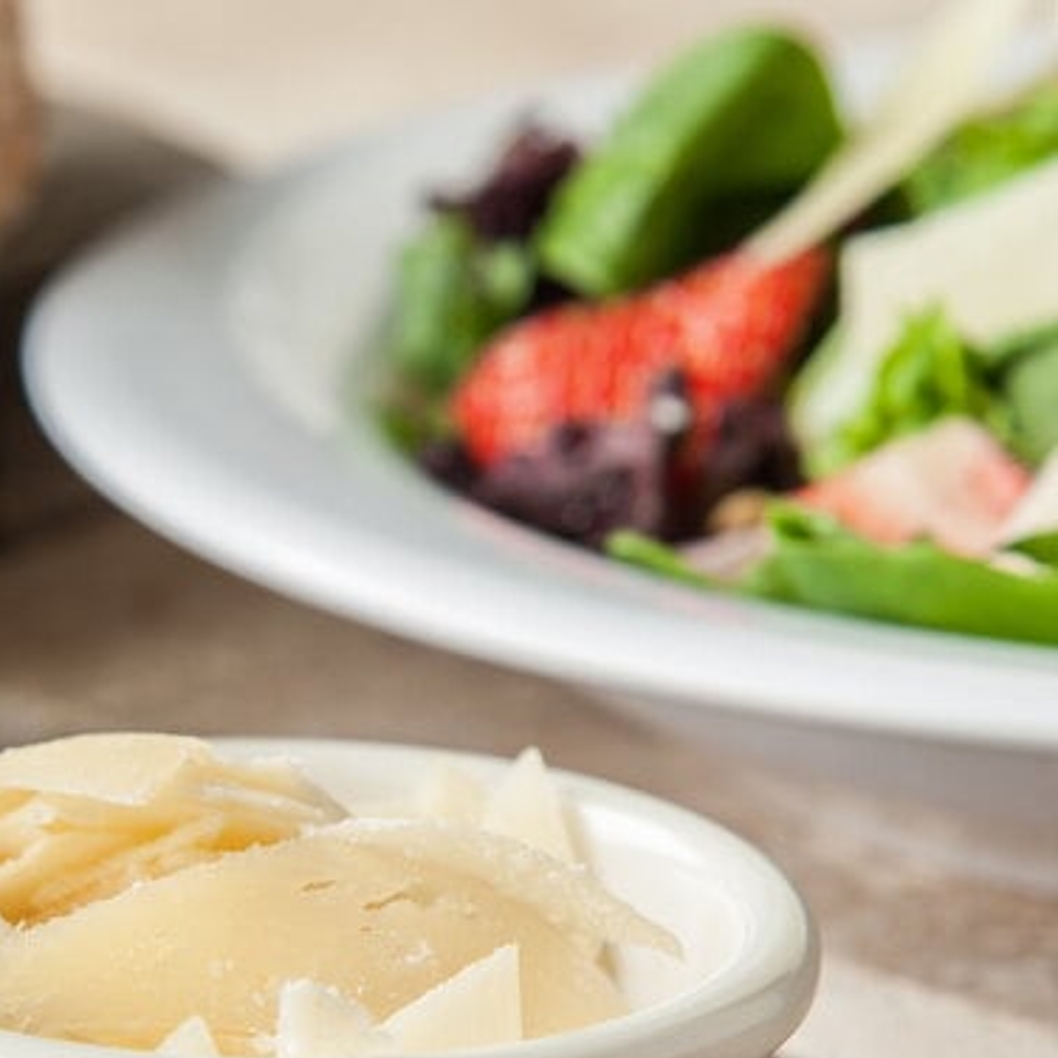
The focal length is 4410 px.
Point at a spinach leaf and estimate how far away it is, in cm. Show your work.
Pixel: (692, 162)
Edge pixels: (551, 275), (816, 60)
Size in the image = √((816 - 551)² + (275 - 60)²) = 341 px
Actual size ≈ 4.2 cm
Distance = focal length · actual size / size in the image = 4410 · 4.2 / 341 = 54.3 cm
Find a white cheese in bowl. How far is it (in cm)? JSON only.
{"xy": [224, 904], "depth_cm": 32.3}
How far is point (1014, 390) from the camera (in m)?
0.492
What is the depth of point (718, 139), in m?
0.541
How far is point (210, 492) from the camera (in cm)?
44.9
